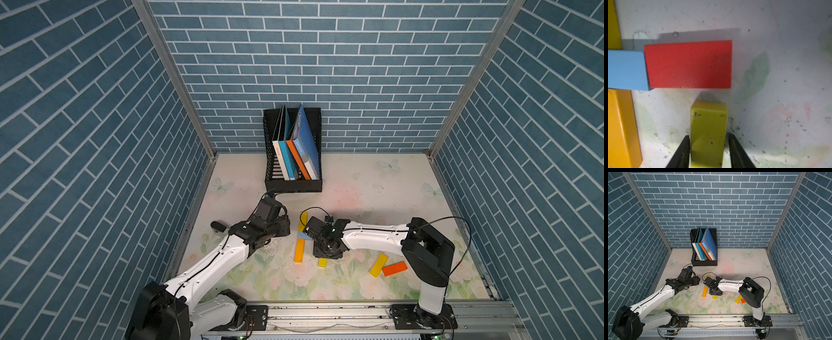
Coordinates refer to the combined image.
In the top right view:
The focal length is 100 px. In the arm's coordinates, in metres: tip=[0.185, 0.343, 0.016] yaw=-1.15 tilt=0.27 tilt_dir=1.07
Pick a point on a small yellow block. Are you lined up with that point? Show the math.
Small yellow block: at (709, 128)
Spot straight below the gripper: (706, 137)
Error right in the picture ≈ 0.005 m
Error up in the picture ≈ 0.021 m
Picture right, in the arm's axes = (cos(yaw), sin(yaw)) = (cos(-1.15), sin(-1.15)) = (0.408, -0.913)
Picture up, in the arm's axes = (-sin(yaw), cos(yaw)) = (0.913, 0.408)
Move = error right · picture right + error up · picture up = 0.005 · (0.408, -0.913) + 0.021 · (0.913, 0.408) = (0.021, 0.004) m
Goal = tip + move = (0.185, 0.343) + (0.021, 0.004) = (0.206, 0.347) m
Distance to move = √(0.021² + 0.004²) = 0.021 m
Lined up (within 0.02 m)? 0.021 ≥ 0.02, so no
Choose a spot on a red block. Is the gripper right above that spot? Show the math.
Red block: at (688, 64)
Spot straight below the gripper: (706, 137)
Error right in the picture ≈ -0.009 m
Error up in the picture ≈ 0.065 m
Picture right, in the arm's axes = (cos(yaw), sin(yaw)) = (cos(-1.15), sin(-1.15)) = (0.408, -0.913)
Picture up, in the arm's axes = (-sin(yaw), cos(yaw)) = (0.913, 0.408)
Move = error right · picture right + error up · picture up = -0.009 · (0.408, -0.913) + 0.065 · (0.913, 0.408) = (0.056, 0.035) m
Goal = tip + move = (0.185, 0.343) + (0.056, 0.035) = (0.241, 0.378) m
Distance to move = √(0.056² + 0.035²) = 0.066 m
Lined up (within 0.02 m)? 0.066 ≥ 0.02, so no
